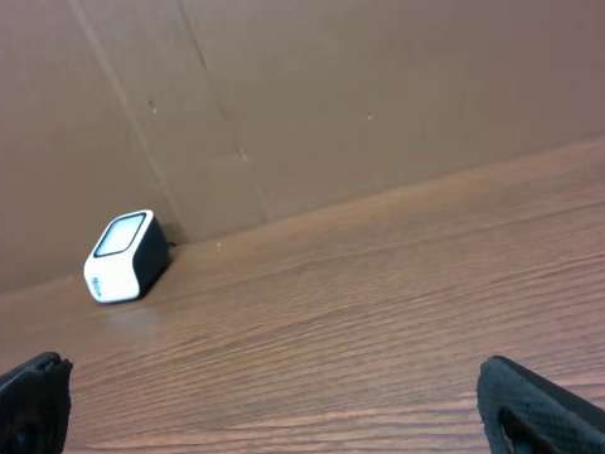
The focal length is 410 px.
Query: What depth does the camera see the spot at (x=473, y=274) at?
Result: 39.3 centimetres
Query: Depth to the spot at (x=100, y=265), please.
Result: 55.8 centimetres
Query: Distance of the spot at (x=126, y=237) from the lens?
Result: 58.4 centimetres
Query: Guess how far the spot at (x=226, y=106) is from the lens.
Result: 58.4 centimetres
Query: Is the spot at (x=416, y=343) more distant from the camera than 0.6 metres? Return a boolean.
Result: false
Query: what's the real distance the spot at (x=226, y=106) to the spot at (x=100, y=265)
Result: 28.7 centimetres
